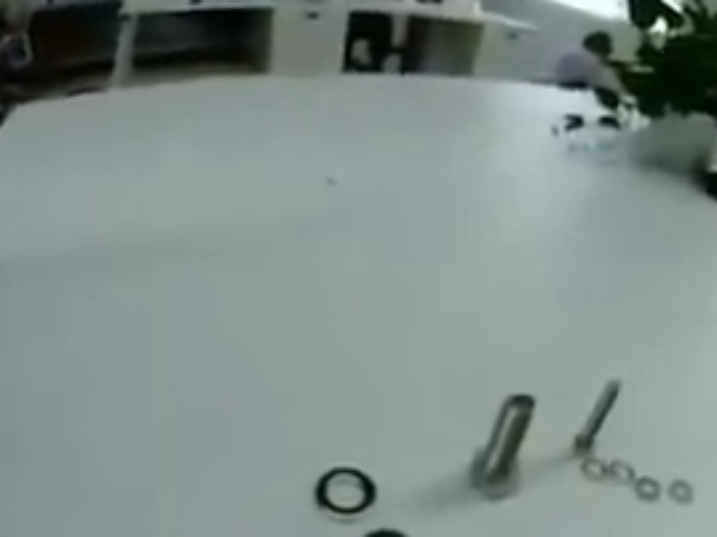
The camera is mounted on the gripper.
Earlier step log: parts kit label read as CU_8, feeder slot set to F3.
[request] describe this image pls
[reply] A pale tabletop with a few metal bolts and rings near the front, and a plant and a blurry room behind it.
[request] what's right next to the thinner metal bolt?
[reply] A few small metal rings
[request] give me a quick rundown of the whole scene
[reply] A large, mostly empty white table fills the view, with two metal bolt-like parts, several small rings and a dark-edged ring near the front. Green leaves show at the top right, near what looks like a person in the background. White furniture with open compartments is blurred along the far side.
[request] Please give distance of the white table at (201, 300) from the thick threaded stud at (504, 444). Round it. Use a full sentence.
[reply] The distance from the white table at (201, 300) to the thick threaded stud at (504, 444) is 27 centimetres.
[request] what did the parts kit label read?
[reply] The parts kit label read CU_8.
